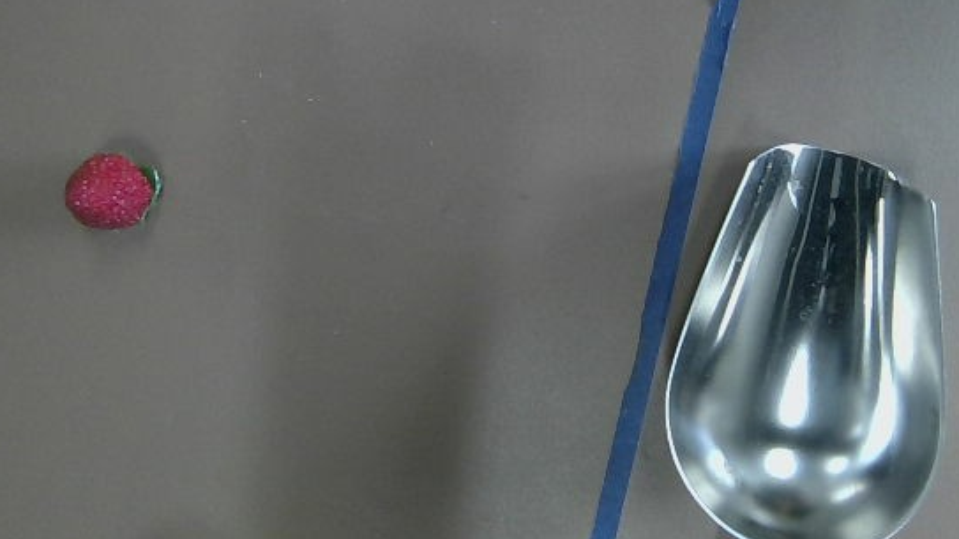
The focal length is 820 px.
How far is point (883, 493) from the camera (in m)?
0.295
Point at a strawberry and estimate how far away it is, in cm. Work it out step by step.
Position in the image: (110, 193)
Edges: (96, 226), (127, 156)
Span in the image = sqrt((127 - 96)^2 + (226 - 156)^2) = 77 px
Real span: about 3.0 cm
Distance from the camera = focal length * real span / span in the image = 820 * 3.0 / 77 = 31.9 cm
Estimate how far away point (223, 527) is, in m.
0.348
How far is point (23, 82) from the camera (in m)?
0.348
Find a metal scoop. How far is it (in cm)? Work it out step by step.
Position in the image: (804, 393)
Edges: (672, 372), (942, 372)
Span in the image = 942 - 672 = 270 px
Real span: about 10.0 cm
Distance from the camera = focal length * real span / span in the image = 820 * 10.0 / 270 = 30.4 cm
